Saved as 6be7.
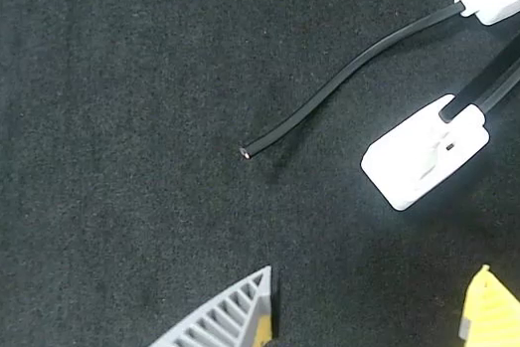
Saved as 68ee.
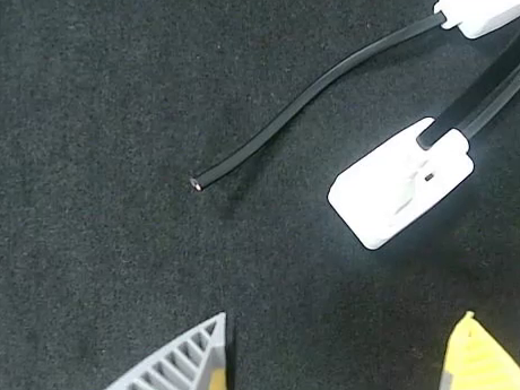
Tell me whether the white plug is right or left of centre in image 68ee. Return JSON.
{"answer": "right"}
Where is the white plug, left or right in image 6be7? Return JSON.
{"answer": "right"}
